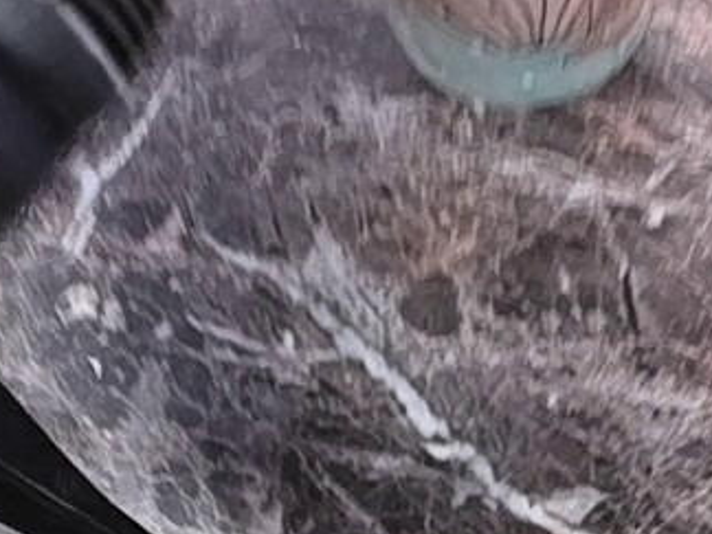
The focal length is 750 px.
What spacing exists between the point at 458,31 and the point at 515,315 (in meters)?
0.069

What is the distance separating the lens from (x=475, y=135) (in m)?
0.201

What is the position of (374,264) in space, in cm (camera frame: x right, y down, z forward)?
(0.5, -0.1, 19.7)

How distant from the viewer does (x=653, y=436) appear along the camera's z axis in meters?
0.160

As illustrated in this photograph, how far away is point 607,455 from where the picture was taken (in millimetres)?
162

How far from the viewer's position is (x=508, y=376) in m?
0.176

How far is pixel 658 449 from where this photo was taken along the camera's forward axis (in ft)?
0.522

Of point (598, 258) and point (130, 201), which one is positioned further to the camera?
point (130, 201)

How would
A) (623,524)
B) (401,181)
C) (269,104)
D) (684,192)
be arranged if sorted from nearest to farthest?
(623,524)
(684,192)
(401,181)
(269,104)

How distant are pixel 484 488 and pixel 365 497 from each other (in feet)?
0.096

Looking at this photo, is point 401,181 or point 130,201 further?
point 130,201

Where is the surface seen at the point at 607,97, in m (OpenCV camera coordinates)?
(0.067, -0.047, 0.193)

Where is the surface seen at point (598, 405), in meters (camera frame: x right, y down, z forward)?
(0.056, 0.031, 0.167)

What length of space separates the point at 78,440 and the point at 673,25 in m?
0.210

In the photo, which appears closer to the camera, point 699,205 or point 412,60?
point 699,205

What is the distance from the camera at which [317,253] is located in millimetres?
203

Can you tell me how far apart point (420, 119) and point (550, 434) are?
0.305ft

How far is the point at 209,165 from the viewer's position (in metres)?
0.226

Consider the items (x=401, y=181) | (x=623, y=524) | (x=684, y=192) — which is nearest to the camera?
(x=623, y=524)

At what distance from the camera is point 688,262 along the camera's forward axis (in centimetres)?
17.1

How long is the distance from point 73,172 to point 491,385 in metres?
0.158

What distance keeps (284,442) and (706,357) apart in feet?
0.349

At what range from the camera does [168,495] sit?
0.193m
